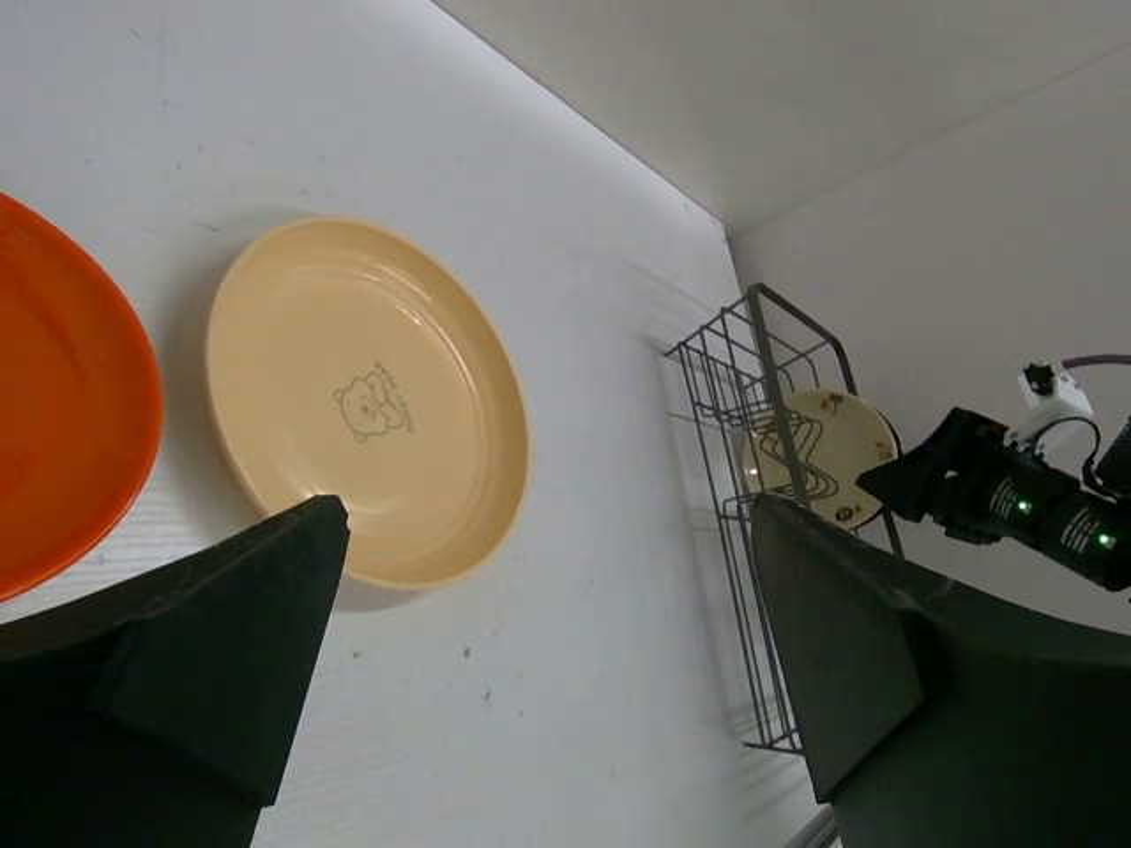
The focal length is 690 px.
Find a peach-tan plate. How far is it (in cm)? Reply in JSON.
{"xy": [363, 396], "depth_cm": 36.6}
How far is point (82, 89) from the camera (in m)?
0.299
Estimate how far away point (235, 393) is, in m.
0.304
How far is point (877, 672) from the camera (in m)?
0.088
